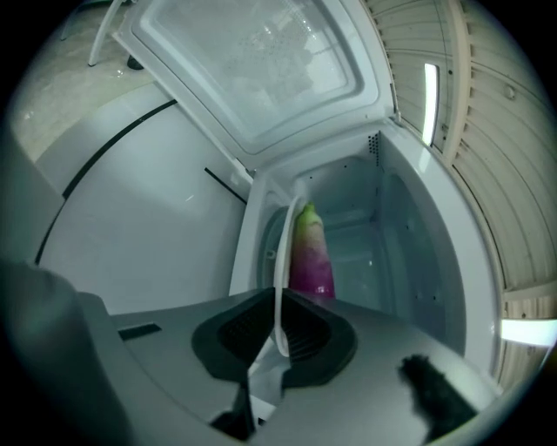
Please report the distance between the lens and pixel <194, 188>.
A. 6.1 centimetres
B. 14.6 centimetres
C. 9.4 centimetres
B
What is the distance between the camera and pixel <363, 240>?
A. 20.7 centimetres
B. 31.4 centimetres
B
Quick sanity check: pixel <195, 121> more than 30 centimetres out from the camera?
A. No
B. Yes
A
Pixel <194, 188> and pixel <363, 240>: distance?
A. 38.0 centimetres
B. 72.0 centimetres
A
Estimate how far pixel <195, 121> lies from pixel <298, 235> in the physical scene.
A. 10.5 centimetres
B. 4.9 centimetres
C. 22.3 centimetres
C
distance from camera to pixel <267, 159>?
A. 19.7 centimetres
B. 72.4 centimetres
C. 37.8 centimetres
A
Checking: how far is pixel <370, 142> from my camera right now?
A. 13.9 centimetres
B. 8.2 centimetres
A
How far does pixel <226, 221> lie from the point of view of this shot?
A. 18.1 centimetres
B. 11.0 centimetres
A
